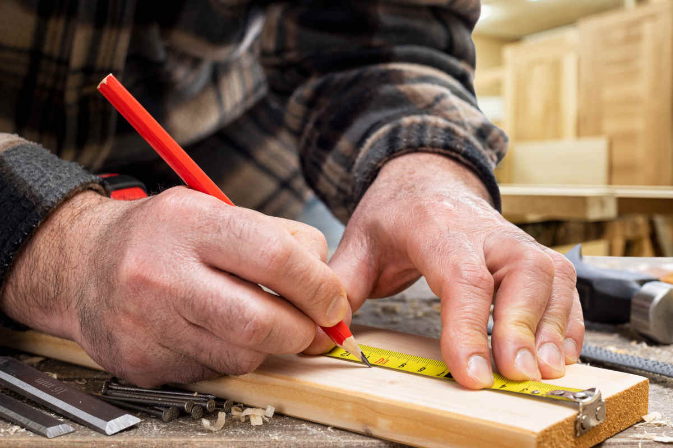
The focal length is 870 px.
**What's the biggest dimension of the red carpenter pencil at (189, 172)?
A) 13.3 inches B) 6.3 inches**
B

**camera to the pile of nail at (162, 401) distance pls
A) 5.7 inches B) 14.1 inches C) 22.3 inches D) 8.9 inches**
B

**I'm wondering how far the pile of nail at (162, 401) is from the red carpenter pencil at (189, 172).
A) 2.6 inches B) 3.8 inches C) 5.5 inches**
B

